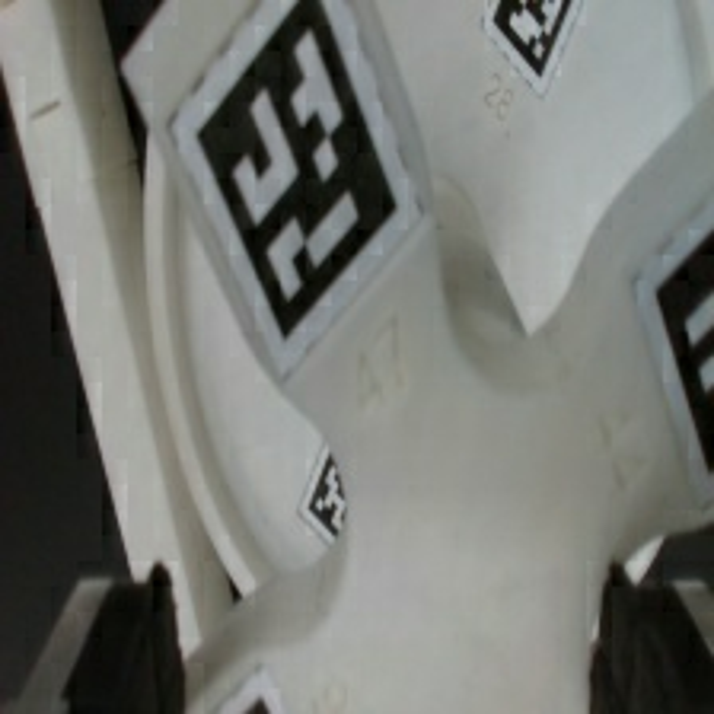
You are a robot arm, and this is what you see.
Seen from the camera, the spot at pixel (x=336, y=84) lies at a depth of 69 mm.
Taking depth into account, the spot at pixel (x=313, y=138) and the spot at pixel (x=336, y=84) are 5 mm apart.
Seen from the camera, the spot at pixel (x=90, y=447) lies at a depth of 211 mm.
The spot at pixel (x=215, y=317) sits 193 mm from the camera.
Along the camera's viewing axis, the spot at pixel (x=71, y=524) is 218 mm out.
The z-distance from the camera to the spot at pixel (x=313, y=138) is 70 mm.
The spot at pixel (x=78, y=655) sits 69 mm from the camera.
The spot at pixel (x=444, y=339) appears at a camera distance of 74 mm.
